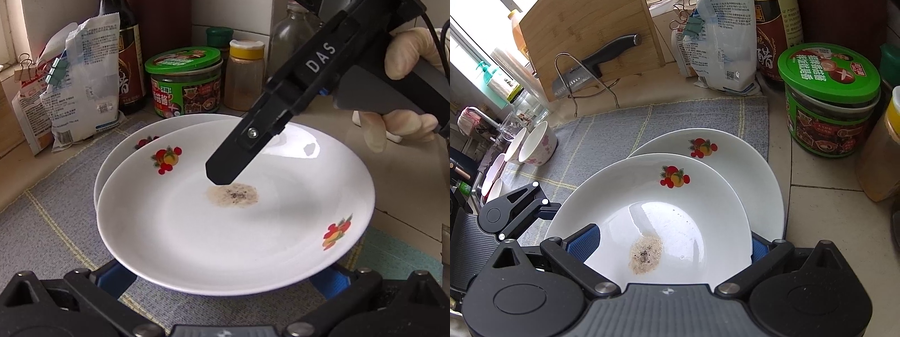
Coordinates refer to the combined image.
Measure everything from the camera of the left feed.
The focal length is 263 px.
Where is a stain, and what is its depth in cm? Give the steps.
Pixel: (232, 195)
Edges: (206, 194), (258, 196)
Apparent size = √((258 - 206)² + (196 - 194)²) = 52 px
Actual size ≈ 3.7 cm
Depth = focal length · actual size / apparent size = 263 · 3.7 / 52 = 18.7 cm
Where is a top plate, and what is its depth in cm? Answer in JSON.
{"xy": [227, 236], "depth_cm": 15.8}
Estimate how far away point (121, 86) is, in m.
0.32
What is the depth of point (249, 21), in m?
0.34
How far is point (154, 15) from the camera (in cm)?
31.1
